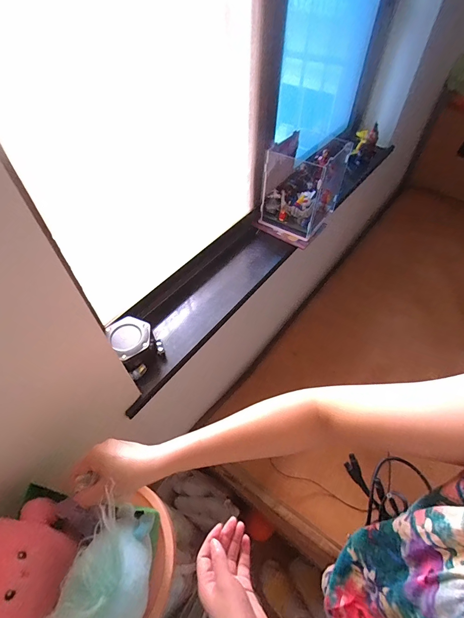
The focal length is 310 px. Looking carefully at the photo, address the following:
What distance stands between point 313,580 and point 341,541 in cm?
45.6

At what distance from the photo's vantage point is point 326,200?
1049 millimetres

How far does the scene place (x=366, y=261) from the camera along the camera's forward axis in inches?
69.75

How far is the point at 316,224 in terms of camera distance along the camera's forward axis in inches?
40.93

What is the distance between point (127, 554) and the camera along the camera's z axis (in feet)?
1.167

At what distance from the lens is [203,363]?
4.168 feet

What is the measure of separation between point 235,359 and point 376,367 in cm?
61.8

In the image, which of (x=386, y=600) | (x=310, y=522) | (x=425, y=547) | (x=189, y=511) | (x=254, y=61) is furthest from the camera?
(x=189, y=511)

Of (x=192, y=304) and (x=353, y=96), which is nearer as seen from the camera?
(x=192, y=304)

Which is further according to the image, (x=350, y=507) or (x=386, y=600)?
(x=350, y=507)

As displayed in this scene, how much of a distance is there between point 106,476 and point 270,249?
0.758 metres

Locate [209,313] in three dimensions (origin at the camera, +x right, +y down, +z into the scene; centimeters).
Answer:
(-6.1, 1.1, 82.4)

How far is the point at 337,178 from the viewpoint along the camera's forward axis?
102.9cm

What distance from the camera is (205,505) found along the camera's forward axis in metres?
1.105

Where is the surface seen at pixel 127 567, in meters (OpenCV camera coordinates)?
(-0.115, 0.287, 0.346)

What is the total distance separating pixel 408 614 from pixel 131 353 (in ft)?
1.866

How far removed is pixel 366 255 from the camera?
5.824 ft

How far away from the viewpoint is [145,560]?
37.0 cm

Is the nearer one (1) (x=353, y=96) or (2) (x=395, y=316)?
(1) (x=353, y=96)

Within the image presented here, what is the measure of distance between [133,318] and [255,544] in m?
1.023

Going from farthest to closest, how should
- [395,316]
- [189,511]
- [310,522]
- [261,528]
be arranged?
[395,316] → [261,528] → [189,511] → [310,522]

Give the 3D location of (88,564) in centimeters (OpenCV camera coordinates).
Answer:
(-15.4, 27.3, 33.3)

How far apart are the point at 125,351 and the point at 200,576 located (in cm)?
40.8
